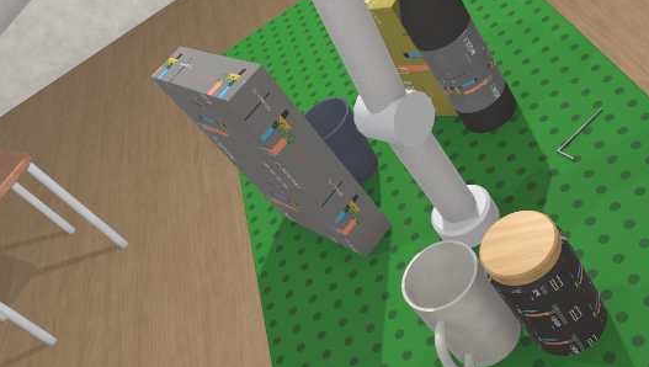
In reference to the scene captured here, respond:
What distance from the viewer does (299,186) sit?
0.871 m

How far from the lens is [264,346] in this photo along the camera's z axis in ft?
6.284

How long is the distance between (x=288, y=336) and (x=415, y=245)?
19.3cm

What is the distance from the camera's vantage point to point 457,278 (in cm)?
77.3

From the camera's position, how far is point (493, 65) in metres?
0.924

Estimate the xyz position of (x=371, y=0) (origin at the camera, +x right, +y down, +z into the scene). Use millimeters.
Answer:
(60, -232, 944)

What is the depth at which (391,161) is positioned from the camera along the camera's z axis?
1.040 meters

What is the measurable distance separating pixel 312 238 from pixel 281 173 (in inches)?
6.94

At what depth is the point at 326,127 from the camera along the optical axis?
3.464 ft

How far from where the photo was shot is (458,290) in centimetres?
78.4

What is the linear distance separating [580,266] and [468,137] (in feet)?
1.165

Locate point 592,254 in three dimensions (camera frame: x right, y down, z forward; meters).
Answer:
(0.279, 0.074, 0.761)

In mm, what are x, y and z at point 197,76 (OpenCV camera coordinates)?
(-143, -120, 853)

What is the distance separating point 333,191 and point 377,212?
8.0 cm

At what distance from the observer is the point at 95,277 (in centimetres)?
257.8

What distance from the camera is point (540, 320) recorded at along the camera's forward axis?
0.662 meters
